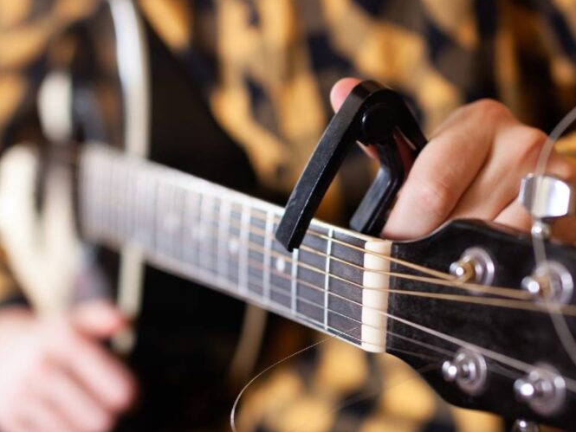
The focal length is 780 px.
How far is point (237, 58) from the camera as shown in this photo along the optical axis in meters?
0.73

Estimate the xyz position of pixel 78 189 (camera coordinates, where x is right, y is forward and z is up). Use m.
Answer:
(-0.23, 0.85, 0.03)

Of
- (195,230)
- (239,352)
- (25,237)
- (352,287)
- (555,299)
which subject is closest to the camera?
(555,299)

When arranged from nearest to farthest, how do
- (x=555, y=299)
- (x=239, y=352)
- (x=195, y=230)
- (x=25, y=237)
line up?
(x=555, y=299) < (x=195, y=230) < (x=239, y=352) < (x=25, y=237)

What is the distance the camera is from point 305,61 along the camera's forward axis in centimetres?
64

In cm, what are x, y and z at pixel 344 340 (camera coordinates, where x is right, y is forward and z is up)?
(3, 39, -6)

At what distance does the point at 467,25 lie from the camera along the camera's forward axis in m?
0.54

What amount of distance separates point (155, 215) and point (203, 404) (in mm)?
200

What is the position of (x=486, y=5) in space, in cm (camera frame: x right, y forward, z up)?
(14, 53, 15)

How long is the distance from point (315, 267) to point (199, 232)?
0.20 metres

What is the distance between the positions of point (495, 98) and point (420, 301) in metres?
0.23

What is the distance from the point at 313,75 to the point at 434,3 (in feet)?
0.41

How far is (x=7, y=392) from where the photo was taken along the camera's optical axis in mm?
686

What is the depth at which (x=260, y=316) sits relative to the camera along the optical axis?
0.70m

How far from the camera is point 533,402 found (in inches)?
12.3

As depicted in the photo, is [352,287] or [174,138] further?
[174,138]

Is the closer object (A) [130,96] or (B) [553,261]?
(B) [553,261]

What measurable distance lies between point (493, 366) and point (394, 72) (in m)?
0.30

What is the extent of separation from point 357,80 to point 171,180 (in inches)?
11.9

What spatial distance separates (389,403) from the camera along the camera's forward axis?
0.60 meters

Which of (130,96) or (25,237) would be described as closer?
(130,96)

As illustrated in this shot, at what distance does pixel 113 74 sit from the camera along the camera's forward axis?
0.80 m

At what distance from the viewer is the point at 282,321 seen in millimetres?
711
